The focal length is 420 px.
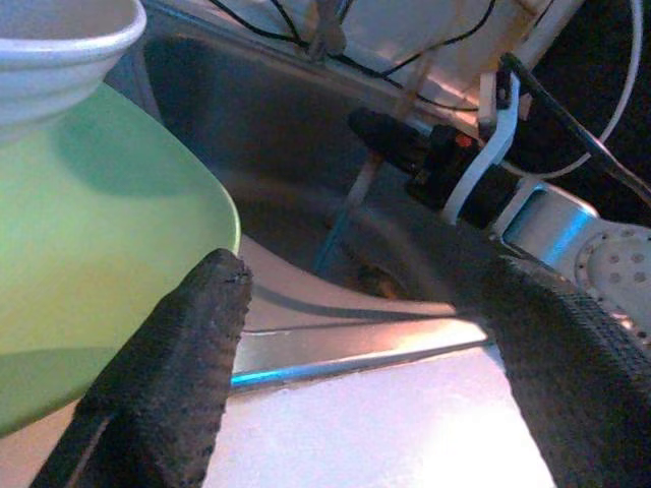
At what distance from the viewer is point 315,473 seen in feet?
0.429

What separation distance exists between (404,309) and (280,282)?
0.072 meters

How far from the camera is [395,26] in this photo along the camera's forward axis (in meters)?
0.601

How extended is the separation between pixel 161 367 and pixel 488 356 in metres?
0.196

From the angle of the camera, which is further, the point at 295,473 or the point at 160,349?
the point at 295,473

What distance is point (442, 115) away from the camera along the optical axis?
65.2 cm

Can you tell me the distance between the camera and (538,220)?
0.941ft

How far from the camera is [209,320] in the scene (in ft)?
0.241

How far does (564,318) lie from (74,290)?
0.132 metres

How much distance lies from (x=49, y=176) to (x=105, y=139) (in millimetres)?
32

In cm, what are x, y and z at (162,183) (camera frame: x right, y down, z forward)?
(-7.1, -2.7, 17.6)

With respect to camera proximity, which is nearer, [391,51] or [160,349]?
[160,349]

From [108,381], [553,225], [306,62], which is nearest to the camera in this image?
[108,381]

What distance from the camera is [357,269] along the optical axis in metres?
0.560

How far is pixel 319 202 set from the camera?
60.8cm

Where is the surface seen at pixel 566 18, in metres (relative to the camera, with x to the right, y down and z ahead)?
(0.294, -0.280, 0.504)

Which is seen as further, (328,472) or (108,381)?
(328,472)

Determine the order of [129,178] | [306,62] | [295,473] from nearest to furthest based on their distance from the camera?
[295,473] → [129,178] → [306,62]

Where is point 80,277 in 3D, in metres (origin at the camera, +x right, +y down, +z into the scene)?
(-0.080, 0.010, 0.133)

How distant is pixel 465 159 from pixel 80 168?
9.51 inches

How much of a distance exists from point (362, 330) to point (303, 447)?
0.208 feet

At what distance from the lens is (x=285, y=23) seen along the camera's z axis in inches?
20.57

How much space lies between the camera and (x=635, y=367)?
0.198 feet
